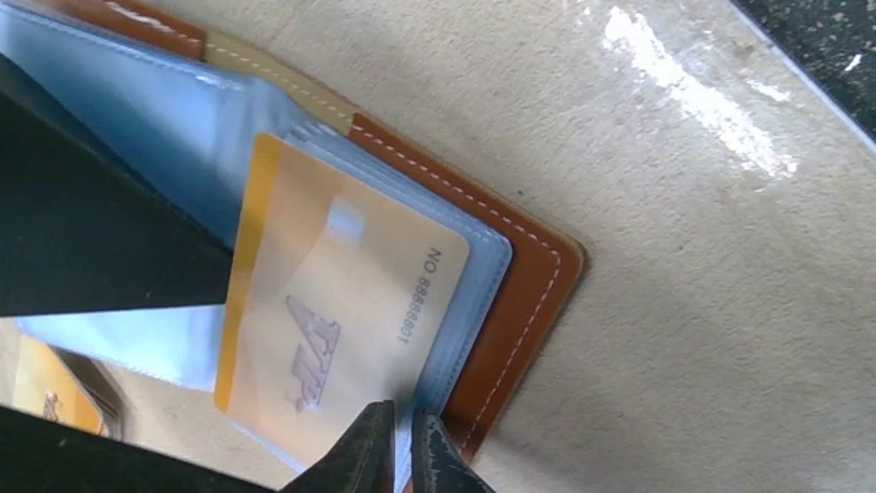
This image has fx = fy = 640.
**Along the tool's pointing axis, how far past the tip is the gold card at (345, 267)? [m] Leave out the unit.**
0.021

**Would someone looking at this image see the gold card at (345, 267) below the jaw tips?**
no

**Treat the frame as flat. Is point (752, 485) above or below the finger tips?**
below

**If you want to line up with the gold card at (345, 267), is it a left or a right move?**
left

